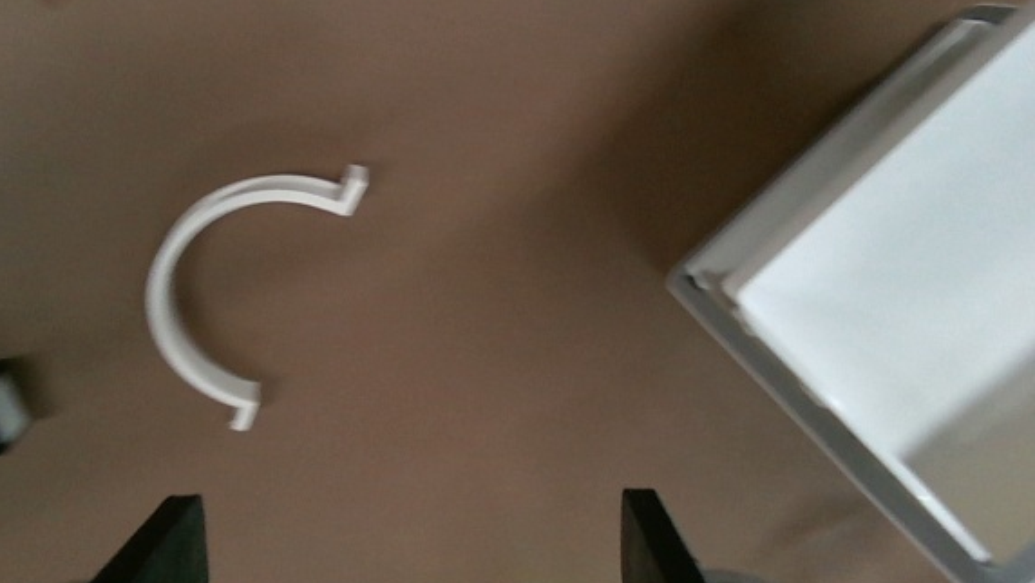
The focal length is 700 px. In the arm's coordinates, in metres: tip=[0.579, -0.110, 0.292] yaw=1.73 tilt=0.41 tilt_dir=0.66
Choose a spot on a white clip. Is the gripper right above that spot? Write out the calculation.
White clip: at (165, 290)
Spot straight below the gripper: (342, 136)
Error right in the picture ≈ -0.118 m
Error up in the picture ≈ -0.085 m
Picture right, in the arm's axes = (cos(yaw), sin(yaw)) = (cos(1.73), sin(1.73)) = (-0.159, 0.987)
Picture up, in the arm's axes = (-sin(yaw), cos(yaw)) = (-0.987, -0.159)
Move = error right × picture right + error up × picture up = -0.118 × (-0.159, 0.987) + (-0.085) × (-0.987, -0.159) = (0.103, -0.103) m
Target = tip + move = (0.579, -0.110) + (0.103, -0.103) = (0.682, -0.213) m
Length of the move = √(0.103² + (-0.103)²) = 0.146 m
Lined up (within 0.02 m)? 0.146 ≥ 0.02, so no
